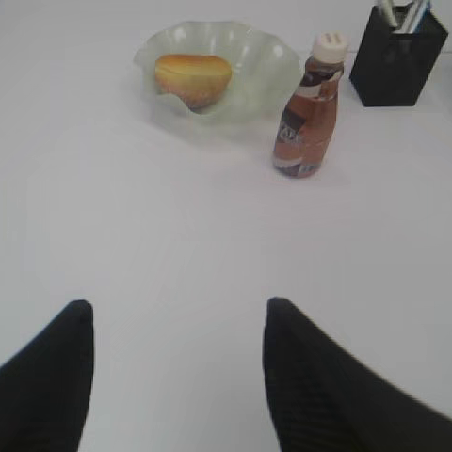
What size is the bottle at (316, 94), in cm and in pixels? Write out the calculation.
True span ≈ 16.0 cm
Endpoints: (290, 176), (337, 33)
Span in pixels = sqrt((337 - 290)^2 + (176 - 33)^2) = 151 px
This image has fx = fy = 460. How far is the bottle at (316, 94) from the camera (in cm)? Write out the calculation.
Depth = focal length * true span / span in pixels = 460 * 16.0 / 151 = 48.7 cm
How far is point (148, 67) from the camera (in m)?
0.601
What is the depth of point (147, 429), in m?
0.355
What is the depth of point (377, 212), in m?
0.498
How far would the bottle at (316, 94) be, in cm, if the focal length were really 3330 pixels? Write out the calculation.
Depth = focal length * true span / span in pixels = 3330 * 16.0 / 151 = 352.8 cm
